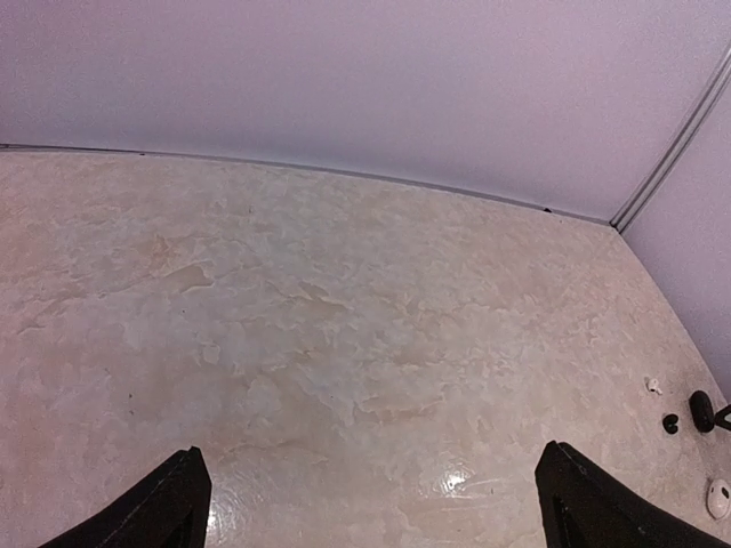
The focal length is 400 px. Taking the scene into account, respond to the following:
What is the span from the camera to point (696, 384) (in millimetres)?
470

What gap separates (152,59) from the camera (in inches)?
14.85

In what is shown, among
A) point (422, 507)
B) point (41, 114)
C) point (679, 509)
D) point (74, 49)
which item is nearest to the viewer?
point (422, 507)

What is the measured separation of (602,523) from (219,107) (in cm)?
51.8

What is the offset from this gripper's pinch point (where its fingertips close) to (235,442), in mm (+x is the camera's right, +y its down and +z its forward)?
(-90, 63, 154)

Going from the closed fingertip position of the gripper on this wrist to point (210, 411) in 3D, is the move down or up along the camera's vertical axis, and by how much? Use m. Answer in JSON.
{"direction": "down", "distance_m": 0.045}

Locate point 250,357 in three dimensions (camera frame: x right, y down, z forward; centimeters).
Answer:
(-8.9, 6.4, 29.8)

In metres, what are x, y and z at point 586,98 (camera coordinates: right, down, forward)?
(0.352, -0.282, 0.538)

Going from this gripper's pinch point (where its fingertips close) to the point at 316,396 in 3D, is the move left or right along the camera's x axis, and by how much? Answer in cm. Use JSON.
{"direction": "left", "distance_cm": 3.9}

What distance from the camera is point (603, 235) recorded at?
68.4cm

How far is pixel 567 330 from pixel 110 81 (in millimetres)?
631

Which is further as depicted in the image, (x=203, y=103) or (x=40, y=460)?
(x=203, y=103)

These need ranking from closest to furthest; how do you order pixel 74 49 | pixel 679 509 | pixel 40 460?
pixel 40 460 < pixel 679 509 < pixel 74 49

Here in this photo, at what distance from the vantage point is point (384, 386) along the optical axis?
0.319 meters

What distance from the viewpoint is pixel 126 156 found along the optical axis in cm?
41.2

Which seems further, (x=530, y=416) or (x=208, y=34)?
(x=208, y=34)

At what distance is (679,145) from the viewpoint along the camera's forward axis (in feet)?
2.057

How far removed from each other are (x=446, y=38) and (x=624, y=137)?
417 mm

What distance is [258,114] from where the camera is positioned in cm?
47.0

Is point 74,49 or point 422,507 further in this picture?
point 74,49

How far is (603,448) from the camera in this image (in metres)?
0.337

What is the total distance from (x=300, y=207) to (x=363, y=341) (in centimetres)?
18.2

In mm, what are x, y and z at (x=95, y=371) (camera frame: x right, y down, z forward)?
(-197, 70, 242)

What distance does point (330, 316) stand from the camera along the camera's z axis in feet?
1.153

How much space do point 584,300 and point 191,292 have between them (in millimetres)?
488

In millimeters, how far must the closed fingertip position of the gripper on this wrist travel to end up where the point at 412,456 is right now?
210

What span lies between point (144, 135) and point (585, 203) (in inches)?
30.81
